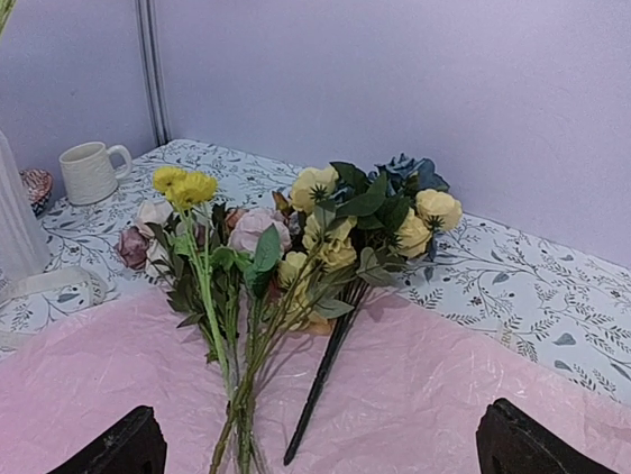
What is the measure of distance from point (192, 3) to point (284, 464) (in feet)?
2.49

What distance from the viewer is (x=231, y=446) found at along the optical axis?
0.894 ft

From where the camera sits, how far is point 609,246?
17.66 inches

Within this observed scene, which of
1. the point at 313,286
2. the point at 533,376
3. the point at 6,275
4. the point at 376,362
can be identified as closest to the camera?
the point at 533,376

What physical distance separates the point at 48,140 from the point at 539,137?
851 mm

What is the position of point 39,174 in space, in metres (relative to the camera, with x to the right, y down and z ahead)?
(-0.526, -0.118, 0.591)

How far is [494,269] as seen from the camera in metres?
0.46

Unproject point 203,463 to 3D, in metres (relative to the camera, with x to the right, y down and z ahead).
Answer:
(-0.089, 0.179, 0.258)

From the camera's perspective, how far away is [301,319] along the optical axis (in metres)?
0.34

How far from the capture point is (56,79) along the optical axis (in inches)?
22.90

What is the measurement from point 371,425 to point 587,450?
0.593 feet

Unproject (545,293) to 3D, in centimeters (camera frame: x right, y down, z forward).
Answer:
(28.6, 7.1, 41.5)

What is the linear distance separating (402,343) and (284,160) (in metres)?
0.46

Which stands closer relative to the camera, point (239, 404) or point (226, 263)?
point (239, 404)

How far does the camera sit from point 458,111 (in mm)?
490

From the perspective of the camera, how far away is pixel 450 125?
1.665 feet

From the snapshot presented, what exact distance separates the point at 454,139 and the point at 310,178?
0.23 m

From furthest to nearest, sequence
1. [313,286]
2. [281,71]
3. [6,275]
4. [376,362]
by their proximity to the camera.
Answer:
[281,71] → [6,275] → [313,286] → [376,362]

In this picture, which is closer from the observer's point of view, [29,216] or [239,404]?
[239,404]

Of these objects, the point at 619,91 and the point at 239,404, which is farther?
the point at 619,91

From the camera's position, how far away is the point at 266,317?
14.92 inches

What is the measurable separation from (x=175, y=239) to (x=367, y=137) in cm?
33.6

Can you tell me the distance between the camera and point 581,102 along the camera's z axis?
1.268 ft
